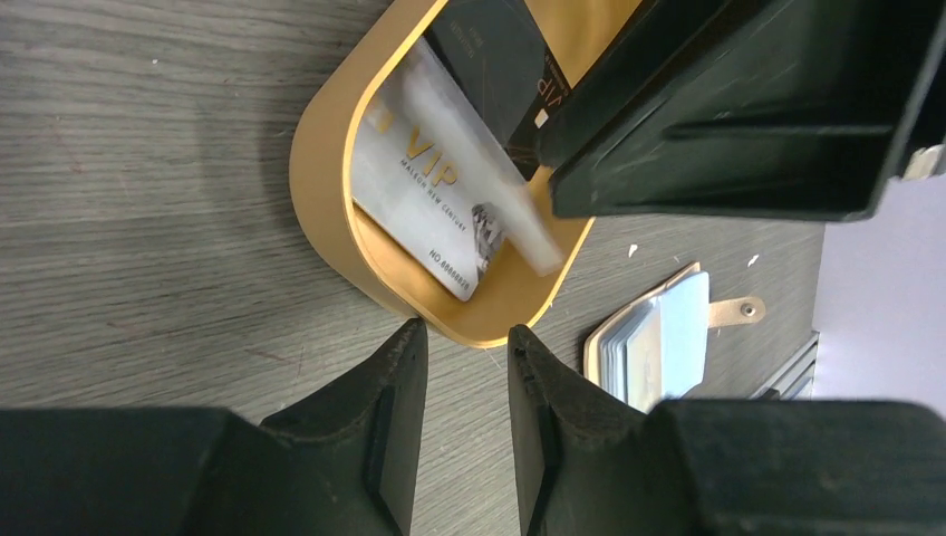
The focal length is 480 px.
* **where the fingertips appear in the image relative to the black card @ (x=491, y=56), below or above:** below
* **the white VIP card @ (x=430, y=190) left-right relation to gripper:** left
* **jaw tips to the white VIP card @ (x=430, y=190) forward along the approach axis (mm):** 51
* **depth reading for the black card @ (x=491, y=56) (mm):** 188
